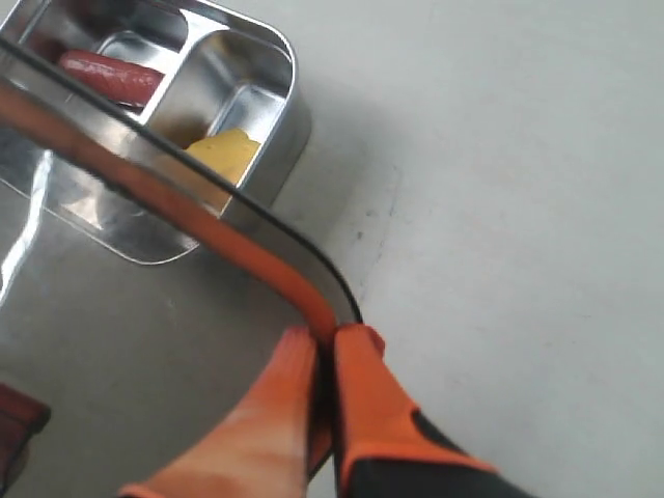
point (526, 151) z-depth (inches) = 11.2
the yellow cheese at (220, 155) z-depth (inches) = 12.5
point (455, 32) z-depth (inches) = 12.4
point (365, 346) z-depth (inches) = 4.0
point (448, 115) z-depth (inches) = 11.9
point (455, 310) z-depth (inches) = 10.7
